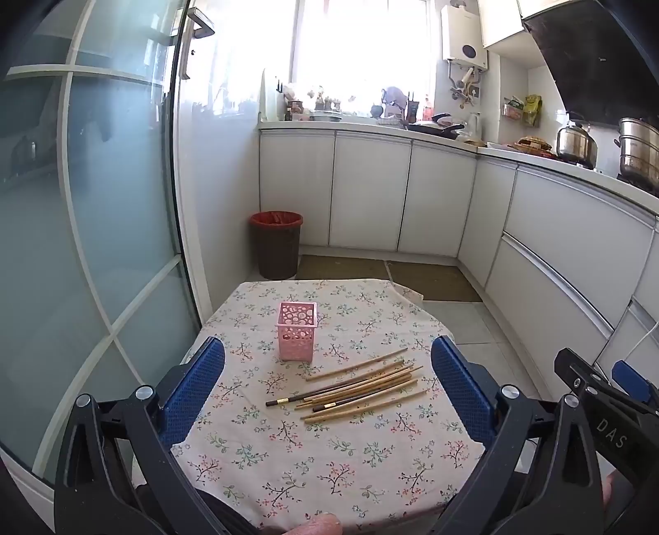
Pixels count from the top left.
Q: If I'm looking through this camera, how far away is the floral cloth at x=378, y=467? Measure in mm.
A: 300 millimeters
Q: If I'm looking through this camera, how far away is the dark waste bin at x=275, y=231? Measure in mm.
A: 1135 millimeters
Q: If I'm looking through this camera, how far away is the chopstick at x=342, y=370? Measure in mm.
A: 483 millimeters
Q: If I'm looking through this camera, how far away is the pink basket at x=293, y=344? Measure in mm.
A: 477 millimeters
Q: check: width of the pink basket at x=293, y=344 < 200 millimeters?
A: Yes
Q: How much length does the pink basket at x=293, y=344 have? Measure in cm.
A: 12.1 centimeters
